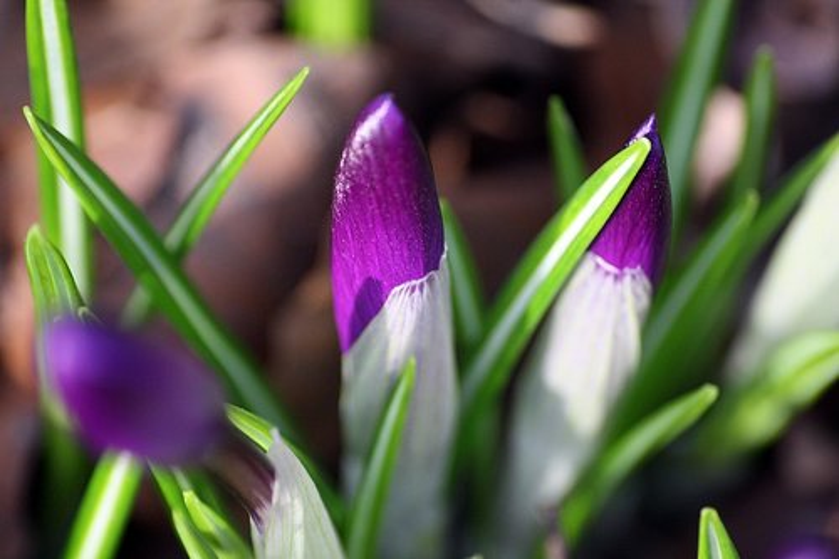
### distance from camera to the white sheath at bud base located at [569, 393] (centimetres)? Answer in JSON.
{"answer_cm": 21.7}

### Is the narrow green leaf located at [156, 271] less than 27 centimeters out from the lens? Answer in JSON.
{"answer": true}

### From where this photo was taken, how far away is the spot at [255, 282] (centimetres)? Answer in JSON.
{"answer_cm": 28.0}

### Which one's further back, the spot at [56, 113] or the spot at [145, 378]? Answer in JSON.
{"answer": "spot at [56, 113]"}

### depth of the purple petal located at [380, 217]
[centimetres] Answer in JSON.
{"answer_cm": 18.4}

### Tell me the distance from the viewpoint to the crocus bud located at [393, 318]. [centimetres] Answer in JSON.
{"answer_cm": 19.5}

